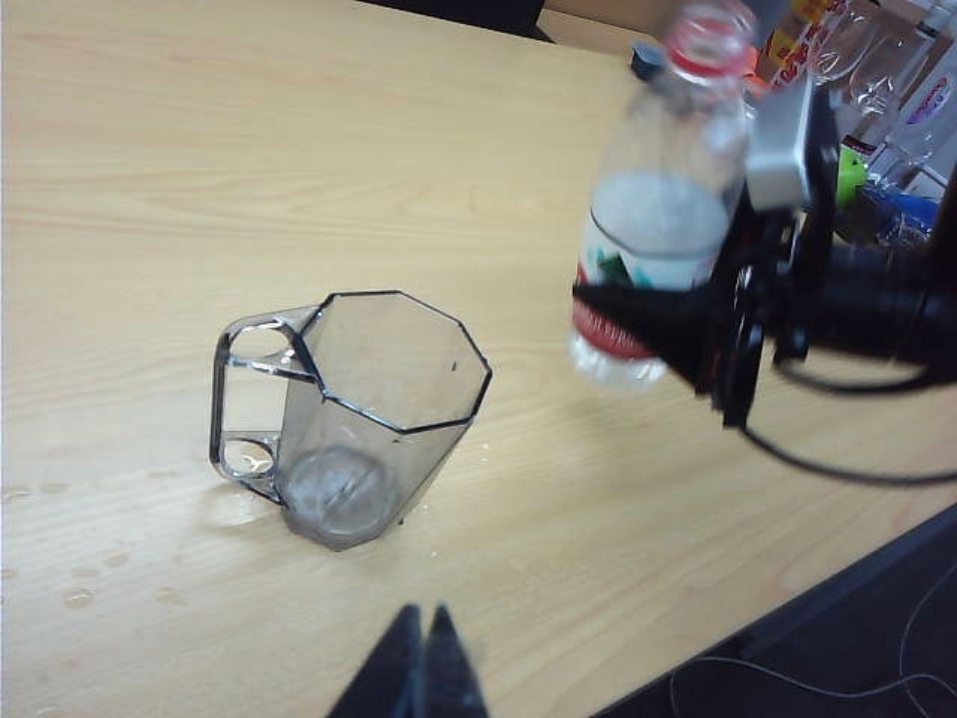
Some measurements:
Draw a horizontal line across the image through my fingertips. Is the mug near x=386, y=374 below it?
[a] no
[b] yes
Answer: a
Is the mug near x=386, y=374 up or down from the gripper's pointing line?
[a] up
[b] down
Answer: b
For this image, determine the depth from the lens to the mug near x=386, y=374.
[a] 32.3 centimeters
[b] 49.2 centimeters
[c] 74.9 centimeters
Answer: a
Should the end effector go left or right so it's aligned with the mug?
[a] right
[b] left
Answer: b
